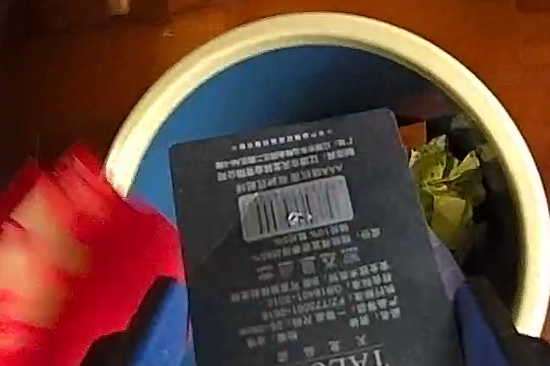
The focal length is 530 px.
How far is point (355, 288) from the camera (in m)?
0.114
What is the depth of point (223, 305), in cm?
11.5
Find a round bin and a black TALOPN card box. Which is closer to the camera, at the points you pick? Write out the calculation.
Round bin: at (290, 66), depth ≈ 28.9 cm
Black TALOPN card box: at (319, 307), depth ≈ 11.3 cm
Compare the depths: 11.3 < 28.9
Answer: black TALOPN card box
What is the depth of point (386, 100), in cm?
33.4
